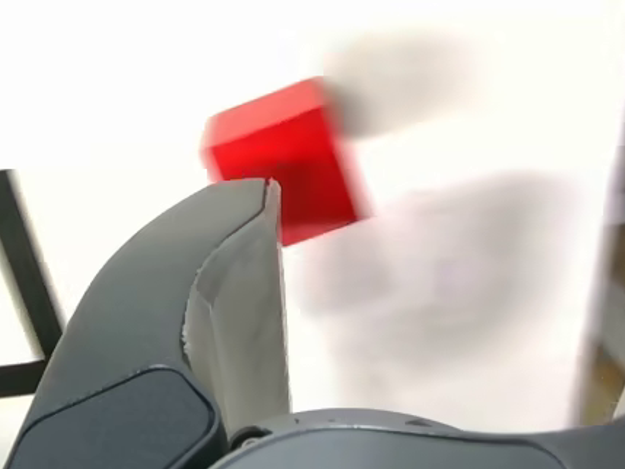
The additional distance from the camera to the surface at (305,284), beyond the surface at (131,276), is 0.148m.
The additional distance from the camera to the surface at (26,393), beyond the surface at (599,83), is 0.035m.
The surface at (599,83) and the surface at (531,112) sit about 0.026m from each other.
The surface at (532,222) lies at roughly 0.234m from the camera.
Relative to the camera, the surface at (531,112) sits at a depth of 0.214m.
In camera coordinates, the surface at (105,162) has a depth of 0.204m.
